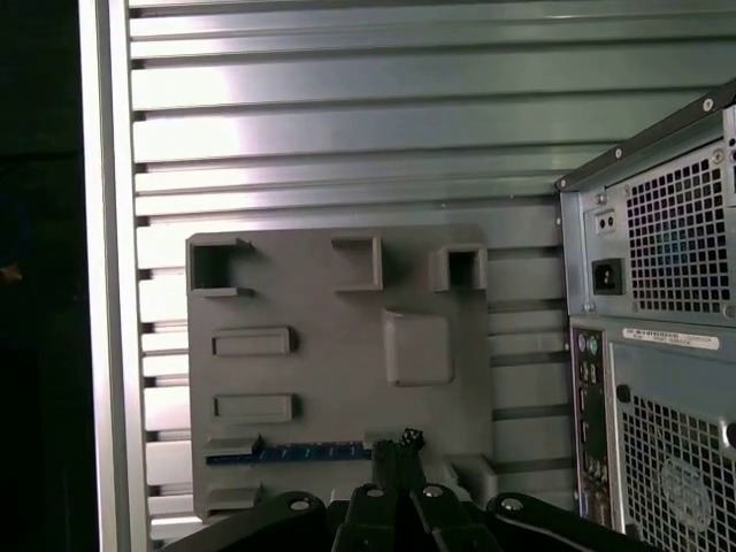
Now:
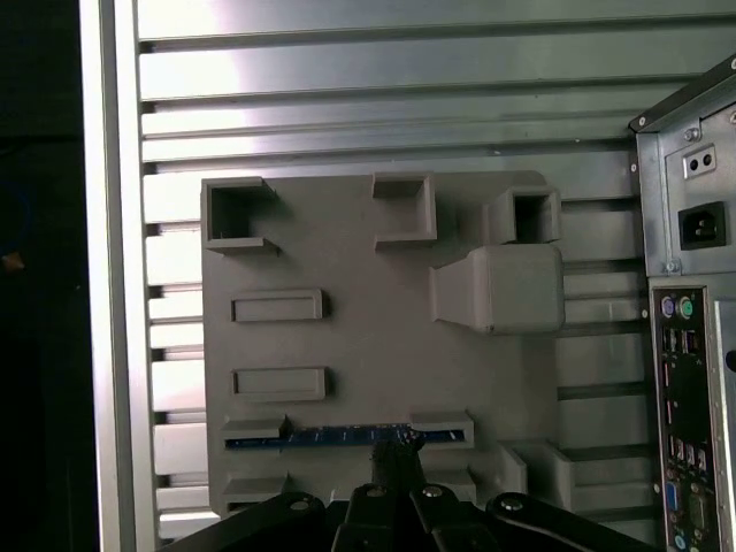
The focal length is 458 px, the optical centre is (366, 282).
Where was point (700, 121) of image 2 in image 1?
[605, 188]
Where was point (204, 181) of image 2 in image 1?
[187, 240]
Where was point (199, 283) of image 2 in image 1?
[185, 321]
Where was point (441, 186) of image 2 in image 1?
[392, 238]
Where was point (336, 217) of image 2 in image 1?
[302, 265]
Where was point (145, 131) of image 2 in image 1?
[138, 189]
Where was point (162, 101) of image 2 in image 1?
[153, 163]
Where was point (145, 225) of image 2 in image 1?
[138, 271]
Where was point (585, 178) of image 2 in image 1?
[519, 229]
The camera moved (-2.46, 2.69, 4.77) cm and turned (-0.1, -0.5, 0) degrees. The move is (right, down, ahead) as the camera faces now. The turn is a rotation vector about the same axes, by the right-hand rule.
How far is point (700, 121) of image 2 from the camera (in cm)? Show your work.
Match in image 1: (605, 188)
Lens distortion: small
Without the rotation = (605, 188) rotated by (0.1, 0.5, 0) degrees = (610, 187)
Shift in x = 610 - 700 = -90 px
Pixels from centre = 610 - 366 = 244 px
Depth = (focal length · move right - pixels from centre · move ahead) / shift = (458 · (-2.46) - 244 · 4.77) / (-90) = (-1126.68 - 1163.88) / (-90) = -2290.56 / (-90) = 25.5 cm
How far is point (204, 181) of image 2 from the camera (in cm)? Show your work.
Match in image 1: (187, 240)
Lens distortion: small
Without the rotation = (187, 240) rotated by (0.1, 0.5, 0) degrees = (192, 239)
Shift in y = 239 - 181 = 58 px
Pixels from centre = 239 - 282 = -43 px
Depth = (focal length · move down - pixels from centre · move ahead) / shift = (458 · 2.69 - (-43) · 4.77) / 58 = (1232.02 - (-205.11)) / 58 = 1437.13 / 58 = 24.8 cm
